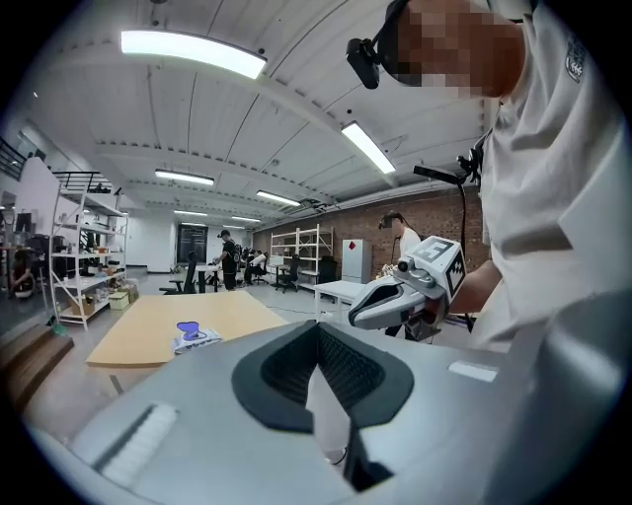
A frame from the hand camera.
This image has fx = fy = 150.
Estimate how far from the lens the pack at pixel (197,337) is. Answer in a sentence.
From the viewpoint of this photo, the pack at pixel (197,337) is 52.9 centimeters away.
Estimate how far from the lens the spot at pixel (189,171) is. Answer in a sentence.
From the viewpoint of this photo, the spot at pixel (189,171) is 265.8 centimeters away.
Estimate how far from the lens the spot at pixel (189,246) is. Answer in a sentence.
From the viewpoint of this photo, the spot at pixel (189,246) is 505.7 centimeters away.
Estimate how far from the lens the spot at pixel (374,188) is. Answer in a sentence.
From the viewpoint of this photo, the spot at pixel (374,188) is 387.9 centimeters away.
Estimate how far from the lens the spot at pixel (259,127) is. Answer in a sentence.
From the viewpoint of this photo, the spot at pixel (259,127) is 178.9 centimeters away.
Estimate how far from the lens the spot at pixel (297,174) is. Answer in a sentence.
From the viewpoint of this photo, the spot at pixel (297,174) is 330.9 centimeters away.
